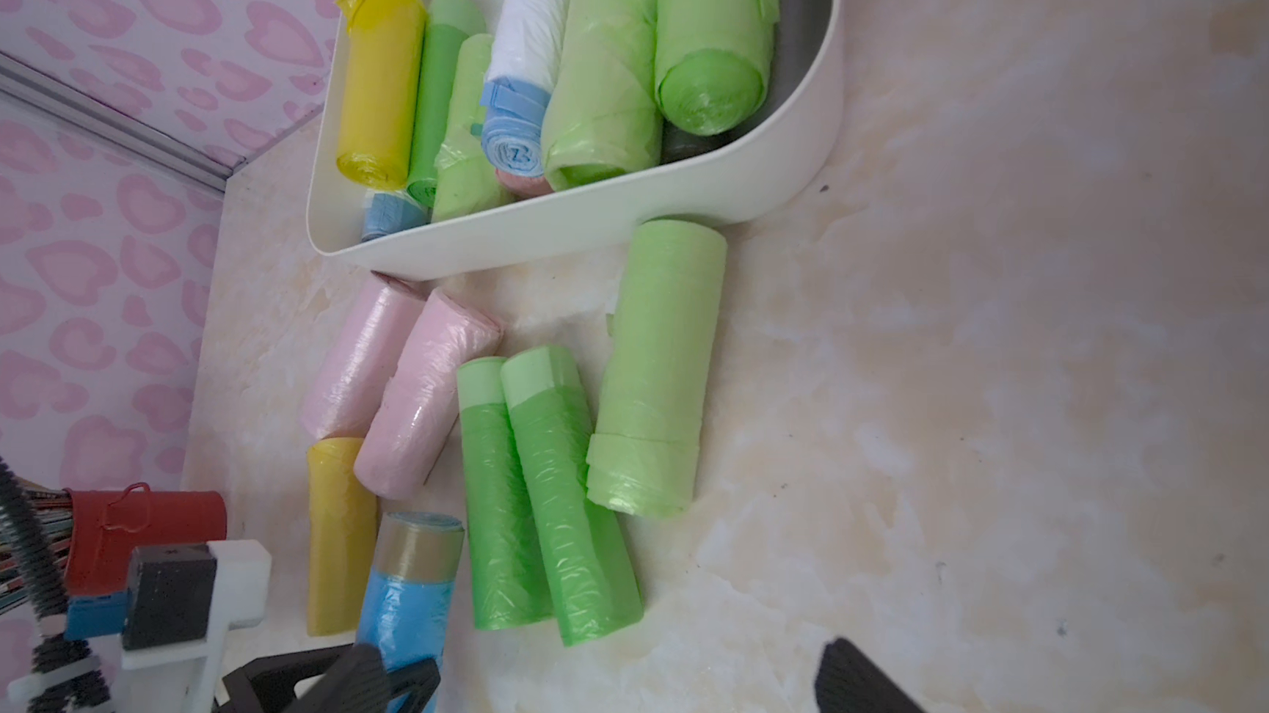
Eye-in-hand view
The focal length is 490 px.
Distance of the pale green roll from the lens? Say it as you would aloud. twenty-four centimetres
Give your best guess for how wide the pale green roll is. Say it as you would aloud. five centimetres
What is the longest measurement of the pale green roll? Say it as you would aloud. thirteen centimetres
